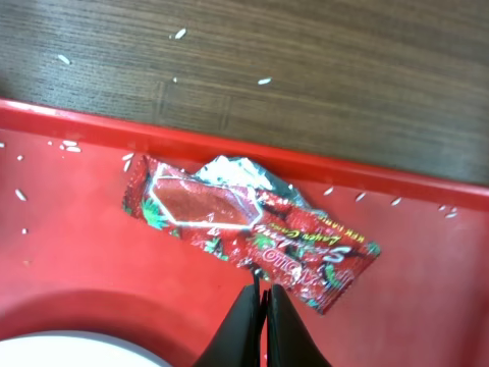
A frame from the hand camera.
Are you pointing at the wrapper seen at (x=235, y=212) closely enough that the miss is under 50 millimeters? Yes.
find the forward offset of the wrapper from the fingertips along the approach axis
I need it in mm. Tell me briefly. 79 millimeters more.
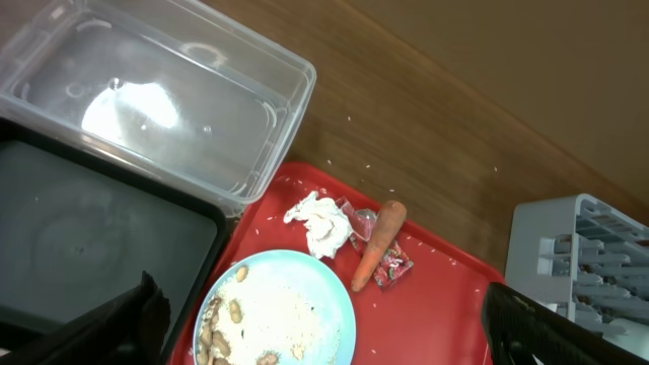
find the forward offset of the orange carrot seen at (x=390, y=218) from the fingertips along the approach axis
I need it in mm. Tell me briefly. 295 millimeters more.
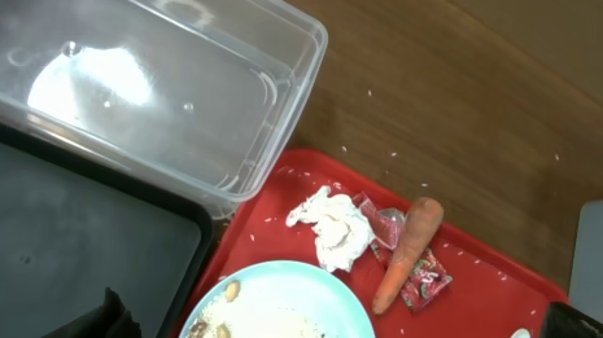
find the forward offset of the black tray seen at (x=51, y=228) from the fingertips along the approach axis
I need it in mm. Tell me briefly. 232 millimeters more.
